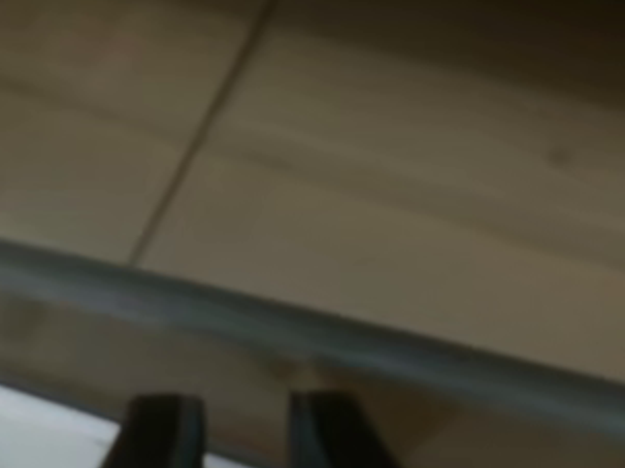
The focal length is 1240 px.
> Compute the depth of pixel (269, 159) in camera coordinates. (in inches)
The depth is 10.4 in.
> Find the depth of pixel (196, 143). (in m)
About 0.267 m.
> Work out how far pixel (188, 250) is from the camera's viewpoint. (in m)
Maybe 0.248 m.
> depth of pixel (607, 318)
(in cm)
About 23.3 cm from the camera.
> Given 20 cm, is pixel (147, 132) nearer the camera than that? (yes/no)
No
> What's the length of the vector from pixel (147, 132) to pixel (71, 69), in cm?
Just about 2.9 cm.
